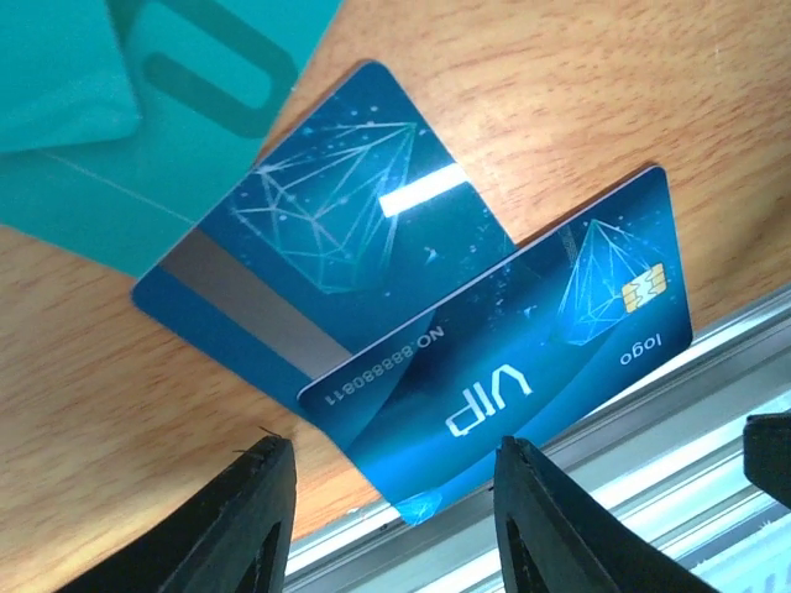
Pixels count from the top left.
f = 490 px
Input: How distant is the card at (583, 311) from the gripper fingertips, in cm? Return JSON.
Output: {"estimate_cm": 5.3}
